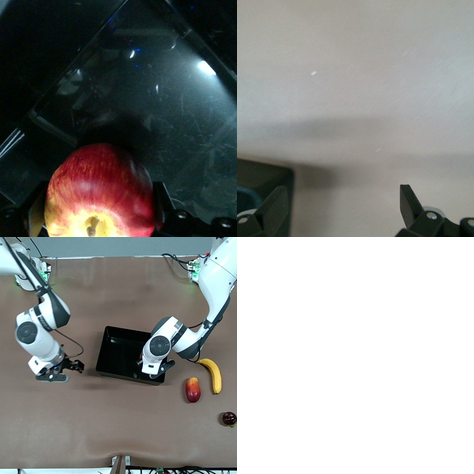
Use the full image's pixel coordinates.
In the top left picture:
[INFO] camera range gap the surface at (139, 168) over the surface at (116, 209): 24 mm
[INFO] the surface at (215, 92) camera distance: 157 mm
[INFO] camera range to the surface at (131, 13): 144 mm
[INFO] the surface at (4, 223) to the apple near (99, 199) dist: 47 mm
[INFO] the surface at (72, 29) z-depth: 119 mm
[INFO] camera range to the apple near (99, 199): 121 mm
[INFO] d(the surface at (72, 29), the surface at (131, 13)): 47 mm
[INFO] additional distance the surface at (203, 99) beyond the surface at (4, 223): 57 mm
